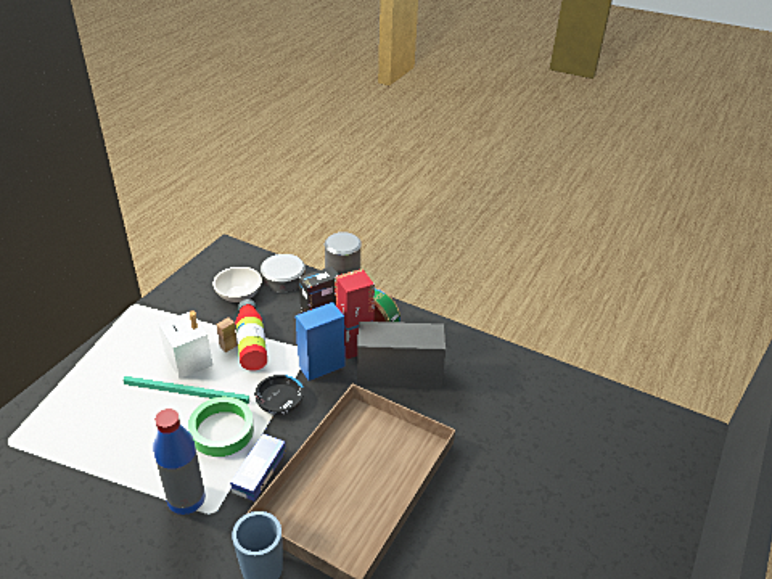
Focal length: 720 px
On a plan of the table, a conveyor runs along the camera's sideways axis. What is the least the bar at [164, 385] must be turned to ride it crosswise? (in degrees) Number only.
82
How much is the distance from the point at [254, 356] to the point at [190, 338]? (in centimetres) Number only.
10.8
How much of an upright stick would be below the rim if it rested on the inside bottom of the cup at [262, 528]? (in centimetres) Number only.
8.2
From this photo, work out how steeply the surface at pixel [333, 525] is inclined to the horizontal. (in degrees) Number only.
0
